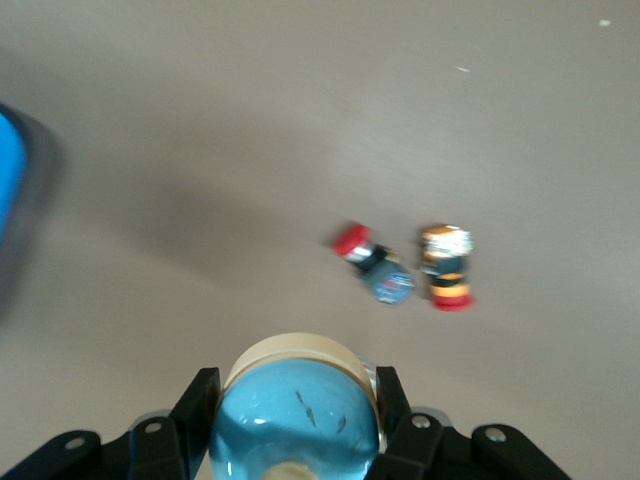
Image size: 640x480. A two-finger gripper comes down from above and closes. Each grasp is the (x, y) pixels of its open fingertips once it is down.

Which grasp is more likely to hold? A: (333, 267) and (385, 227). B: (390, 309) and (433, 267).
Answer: A

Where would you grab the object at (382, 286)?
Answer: [[350, 280], [397, 240]]

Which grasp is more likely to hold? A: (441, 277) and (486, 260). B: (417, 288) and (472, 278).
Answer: B

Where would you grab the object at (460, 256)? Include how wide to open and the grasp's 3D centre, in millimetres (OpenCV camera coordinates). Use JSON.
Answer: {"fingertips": [[416, 281], [467, 267]], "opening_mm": 53, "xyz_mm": [117, 32, 380]}

